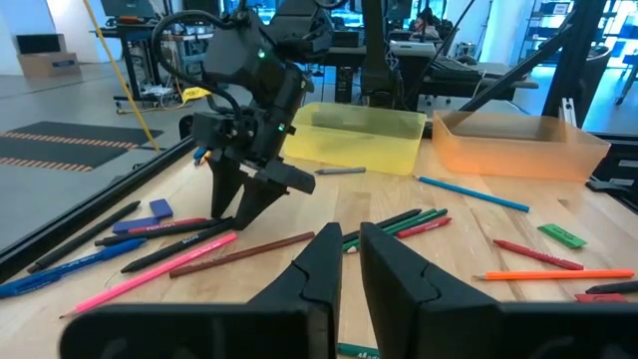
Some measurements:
[request] Filling the blank in 'the blue eraser @ (160, 207) is to the ___ of the grey pen @ (329, 171)', which word makes it false, left or right? Format: JSON
[reply] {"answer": "right"}
[request] With equal real widths, which would appear wider in the image: the pink pencil @ (166, 267) or the grey pen @ (329, 171)? Format: JSON
[reply] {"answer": "the pink pencil"}
[request] Sorting detections by x descending, would the blue eraser @ (160, 207) come after or before an object sitting exactly at the image centre? Format: JSON
[reply] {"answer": "after"}
[request] Of the pink pencil @ (166, 267) or the grey pen @ (329, 171), which would a left-moving sweep hit last? Format: JSON
[reply] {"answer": "the pink pencil"}
[request] Which of the pink pencil @ (166, 267) or the grey pen @ (329, 171) survives longer if the picture is cropped downward from its top? Format: JSON
[reply] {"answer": "the pink pencil"}
[request] Suppose the image is mirrored across its horizontal midline. Is the pink pencil @ (166, 267) then left or right of centre? Format: JSON
[reply] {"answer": "left"}
